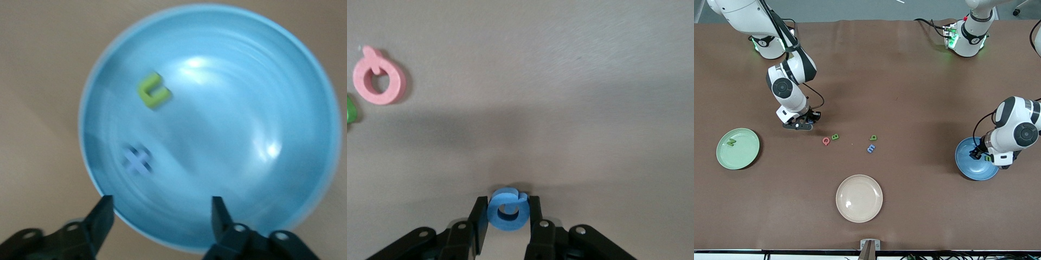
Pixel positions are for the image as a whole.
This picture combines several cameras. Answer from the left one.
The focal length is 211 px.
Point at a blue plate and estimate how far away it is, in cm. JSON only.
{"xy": [244, 108], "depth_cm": 17.3}
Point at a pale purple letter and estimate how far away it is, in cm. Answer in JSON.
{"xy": [138, 159], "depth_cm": 19.6}
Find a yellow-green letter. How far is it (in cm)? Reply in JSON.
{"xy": [145, 94], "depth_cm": 17.7}
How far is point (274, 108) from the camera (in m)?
0.168
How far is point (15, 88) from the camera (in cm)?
20.5
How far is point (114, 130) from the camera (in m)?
0.191
